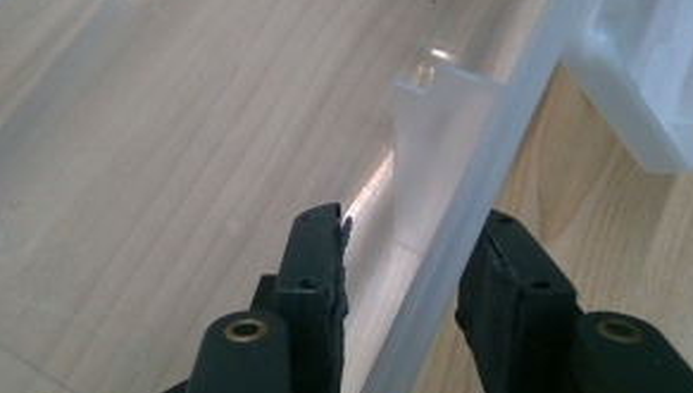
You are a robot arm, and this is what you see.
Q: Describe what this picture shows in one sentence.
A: Two black gripper fingers are on either side of the edge of a clear plastic object on a light wood-grain surface, with a whitish translucent piece at the top right.
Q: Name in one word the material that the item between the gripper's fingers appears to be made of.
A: Plastic
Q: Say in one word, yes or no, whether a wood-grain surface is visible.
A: Yes
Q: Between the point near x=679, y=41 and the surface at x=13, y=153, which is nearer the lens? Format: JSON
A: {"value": "point near x=679, y=41"}
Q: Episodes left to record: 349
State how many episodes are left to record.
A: 349 episodes
